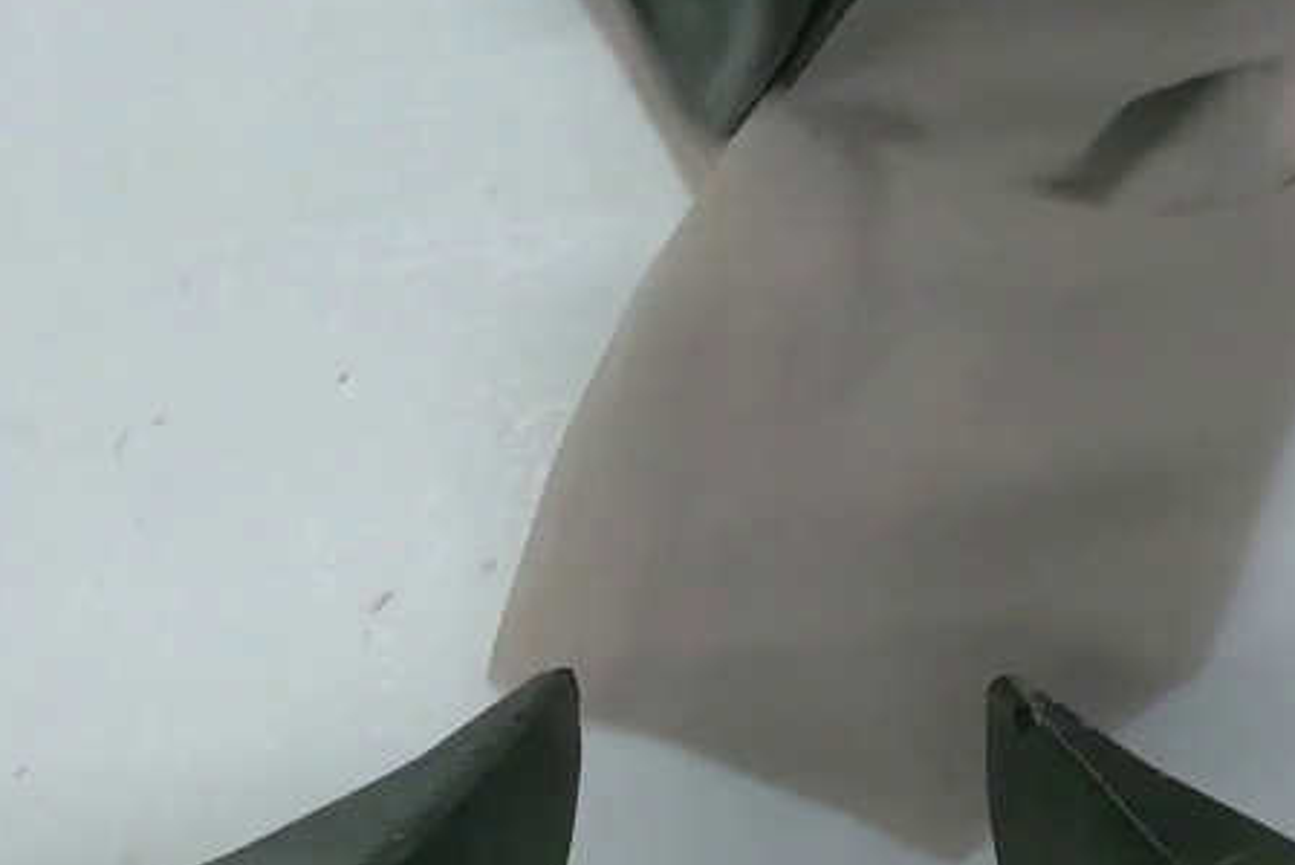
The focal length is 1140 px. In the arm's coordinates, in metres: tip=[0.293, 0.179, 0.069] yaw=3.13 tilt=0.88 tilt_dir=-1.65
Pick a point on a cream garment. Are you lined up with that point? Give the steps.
Cream garment: pixel (932, 420)
Spot straight below the gripper: (756, 663)
Gap right in the picture: about 0.031 m
Gap up in the picture: about 0.043 m
Picture right, in the arm's axes = (cos(yaw), sin(yaw)) = (cos(3.13), sin(3.13)) = (-1.000, 0.012)
Picture up, in the arm's axes = (-sin(yaw), cos(yaw)) = (-0.012, -1.000)
Move = gap right * picture right + gap up * picture up = 0.031 * (-1.000, 0.012) + 0.043 * (-0.012, -1.000) = (-0.032, -0.043) m
Target = tip + move = (0.293, 0.179) + (-0.032, -0.043) = (0.261, 0.136) m
Distance to move = sqrt((-0.032)^2 + (-0.043)^2) = 0.054 m
Lined up (within 0.02 m)? 0.054 >= 0.02, so no
